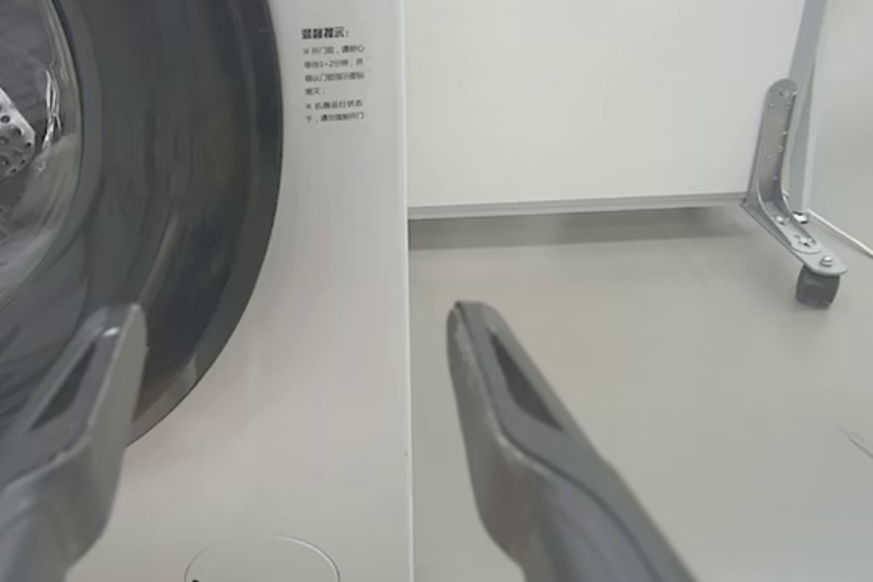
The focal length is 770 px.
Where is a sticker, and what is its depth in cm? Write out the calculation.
Position in the image: (332, 53)
Edge pixels: (334, 25), (334, 124)
Size in the image = 124 - 25 = 99 px
Physical size ≈ 4.7 cm
Depth = focal length * physical size / size in the image = 770 * 4.7 / 99 = 36.6 cm
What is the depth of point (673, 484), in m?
0.738
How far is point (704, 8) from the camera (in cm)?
94.2
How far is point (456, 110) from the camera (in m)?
1.025
